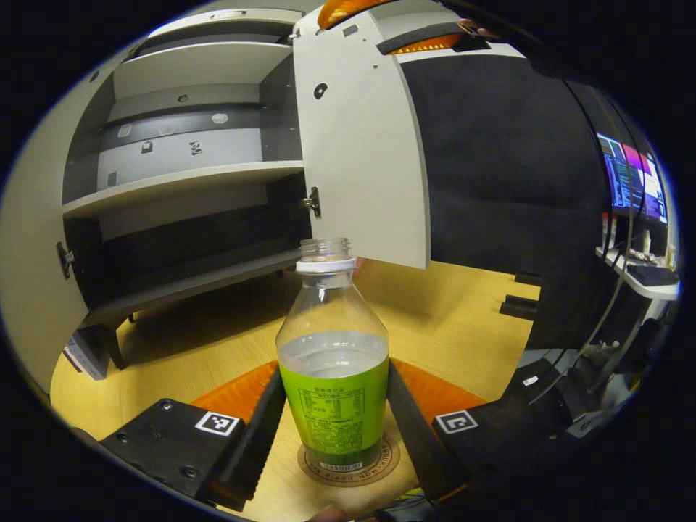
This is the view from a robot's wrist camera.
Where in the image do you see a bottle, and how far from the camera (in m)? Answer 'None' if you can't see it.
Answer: (333, 362), 0.097 metres
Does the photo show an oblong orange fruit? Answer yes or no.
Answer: no
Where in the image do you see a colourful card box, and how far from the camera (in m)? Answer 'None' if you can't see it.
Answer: None
